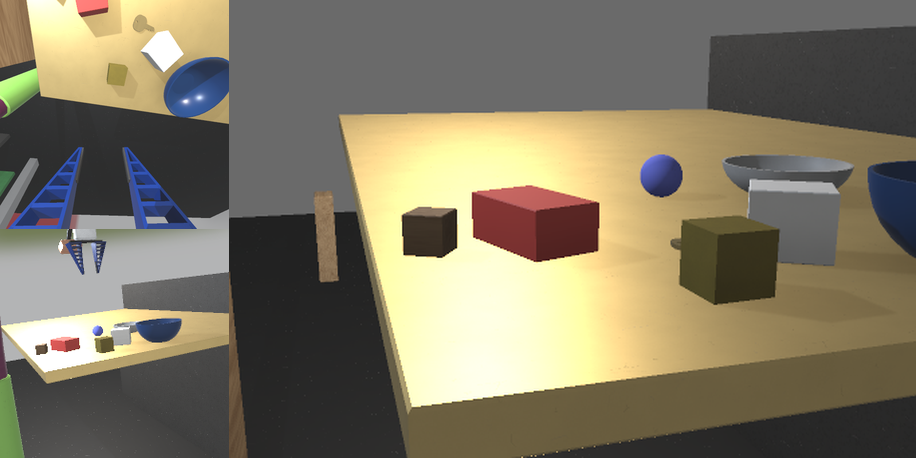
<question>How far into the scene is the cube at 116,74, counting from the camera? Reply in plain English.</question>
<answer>I'd say 25 cm.</answer>
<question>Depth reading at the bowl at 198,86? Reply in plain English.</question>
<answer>About 32 cm.</answer>
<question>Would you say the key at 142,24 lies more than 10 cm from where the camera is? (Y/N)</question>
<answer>Y.</answer>
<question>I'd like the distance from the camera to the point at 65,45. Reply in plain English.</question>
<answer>It's roughly 24 cm from the lens.</answer>
